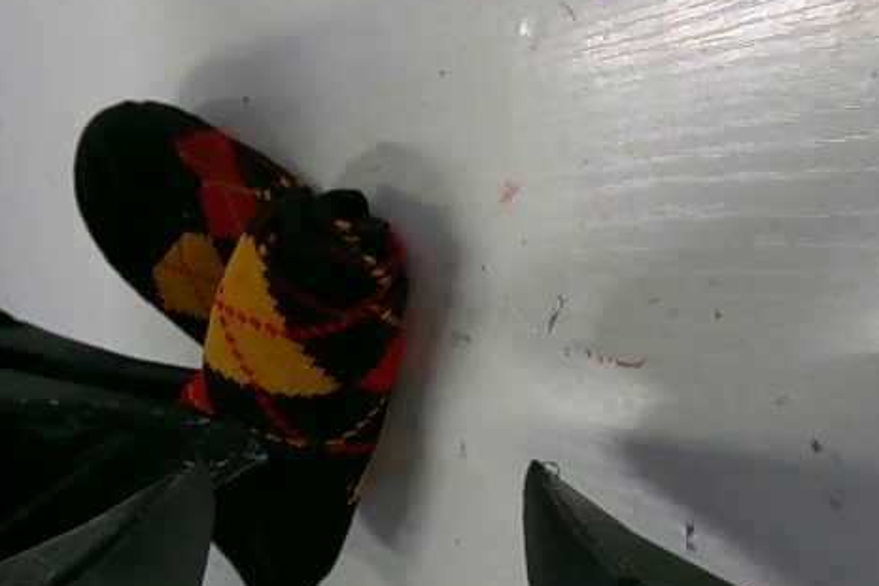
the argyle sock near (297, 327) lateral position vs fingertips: 17 millimetres left
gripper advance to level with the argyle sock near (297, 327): 42 millimetres
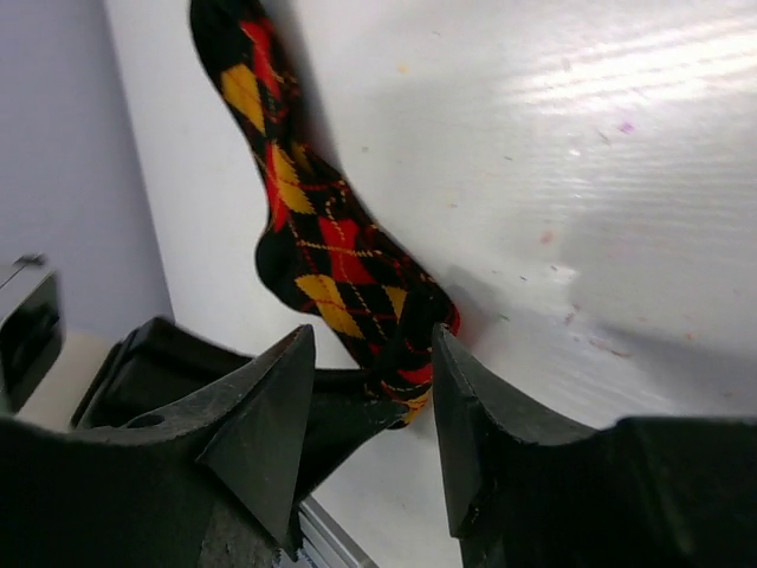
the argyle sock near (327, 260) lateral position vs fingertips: 28 millimetres left
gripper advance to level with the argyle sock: 87 millimetres
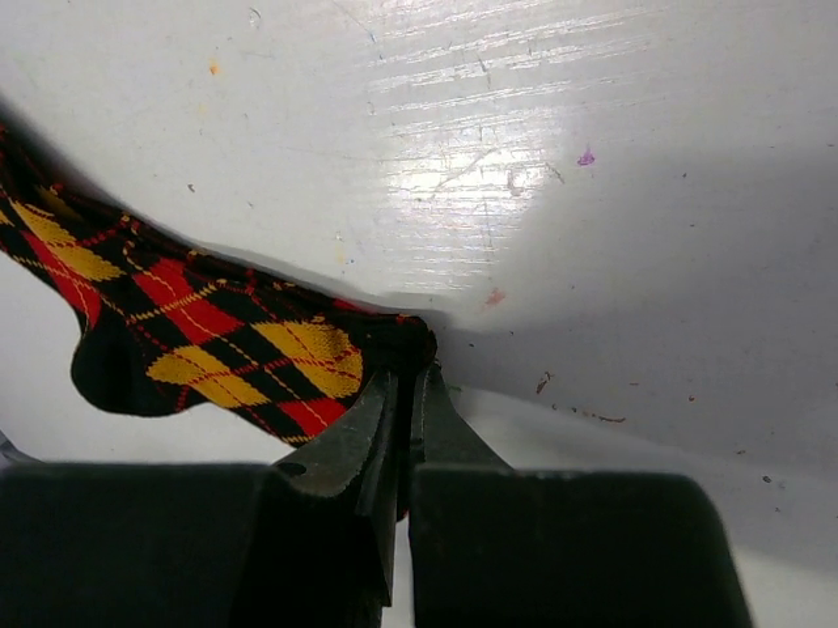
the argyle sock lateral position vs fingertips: 86 millimetres left
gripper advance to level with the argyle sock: 36 millimetres
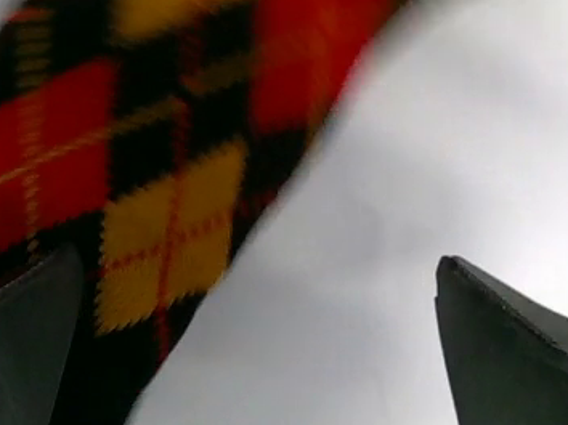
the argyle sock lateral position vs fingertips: 25 millimetres left
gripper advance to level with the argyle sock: 22 millimetres
